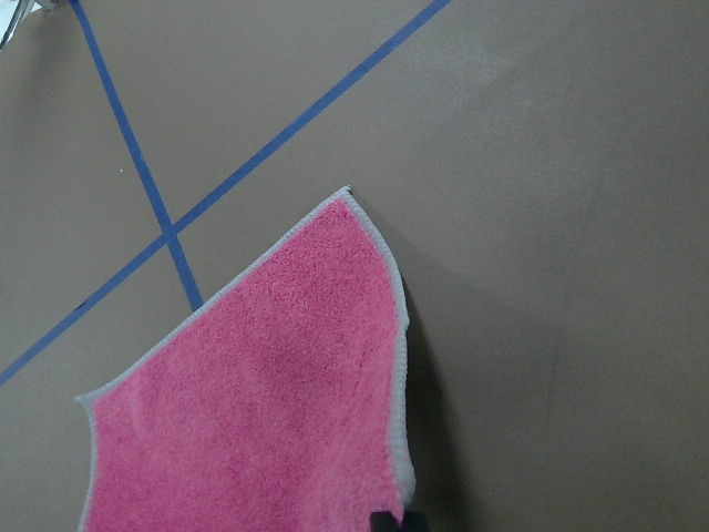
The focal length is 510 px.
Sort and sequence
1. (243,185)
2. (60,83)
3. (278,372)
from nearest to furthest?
(278,372) < (243,185) < (60,83)

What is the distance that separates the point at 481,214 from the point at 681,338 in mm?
111

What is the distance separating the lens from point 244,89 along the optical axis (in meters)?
0.395

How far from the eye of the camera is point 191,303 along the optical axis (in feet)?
1.146

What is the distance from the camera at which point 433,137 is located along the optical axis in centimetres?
30.8

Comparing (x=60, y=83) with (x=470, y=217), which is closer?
(x=470, y=217)

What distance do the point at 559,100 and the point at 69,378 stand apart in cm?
38.3

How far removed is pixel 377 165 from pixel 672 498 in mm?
225

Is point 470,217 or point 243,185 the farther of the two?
point 243,185

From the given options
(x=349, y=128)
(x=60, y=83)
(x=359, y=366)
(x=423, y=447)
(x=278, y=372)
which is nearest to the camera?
(x=423, y=447)

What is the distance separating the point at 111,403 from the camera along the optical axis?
1.148ft

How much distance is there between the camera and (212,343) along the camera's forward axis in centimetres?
32.4

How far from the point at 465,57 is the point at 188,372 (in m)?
0.264

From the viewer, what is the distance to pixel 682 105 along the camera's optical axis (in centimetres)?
25.2

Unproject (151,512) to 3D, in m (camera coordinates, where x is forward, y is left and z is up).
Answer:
(0.306, 0.122, -0.149)

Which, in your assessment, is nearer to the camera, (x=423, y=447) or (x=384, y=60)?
(x=423, y=447)

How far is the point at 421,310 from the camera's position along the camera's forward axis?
10.92 inches

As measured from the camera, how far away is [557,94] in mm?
282

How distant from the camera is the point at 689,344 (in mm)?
221

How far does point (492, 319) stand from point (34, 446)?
344 mm

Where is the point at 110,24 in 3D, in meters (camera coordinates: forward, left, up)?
(0.512, 0.246, 0.241)

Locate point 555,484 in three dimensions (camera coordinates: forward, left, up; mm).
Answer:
(226, -89, -98)

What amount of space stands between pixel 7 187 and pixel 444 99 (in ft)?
1.447
